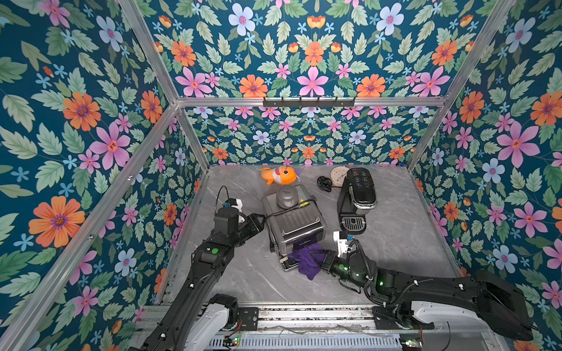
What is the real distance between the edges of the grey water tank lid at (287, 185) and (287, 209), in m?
0.083
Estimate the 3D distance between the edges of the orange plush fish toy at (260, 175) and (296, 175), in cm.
20.0
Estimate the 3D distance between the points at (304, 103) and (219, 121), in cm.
42.6
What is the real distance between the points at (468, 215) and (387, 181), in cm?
38.0
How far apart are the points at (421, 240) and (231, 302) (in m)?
0.807
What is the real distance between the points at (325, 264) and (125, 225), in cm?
66.6
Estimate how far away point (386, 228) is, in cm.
98.2
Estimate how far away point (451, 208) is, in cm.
96.3
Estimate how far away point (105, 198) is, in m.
0.607
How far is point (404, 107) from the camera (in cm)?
99.6
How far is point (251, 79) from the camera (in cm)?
88.7
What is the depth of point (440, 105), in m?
0.955
